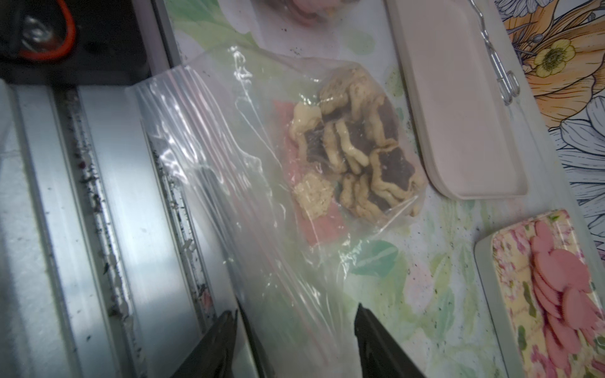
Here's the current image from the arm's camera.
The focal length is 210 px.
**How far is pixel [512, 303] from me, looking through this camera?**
22.5 centimeters

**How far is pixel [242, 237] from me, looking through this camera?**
11.3 centimeters

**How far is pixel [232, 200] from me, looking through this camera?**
11.5 centimeters

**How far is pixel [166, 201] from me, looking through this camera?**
10.1 centimeters

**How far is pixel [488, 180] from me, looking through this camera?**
26.1 centimeters

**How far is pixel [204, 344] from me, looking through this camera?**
7.1 centimeters

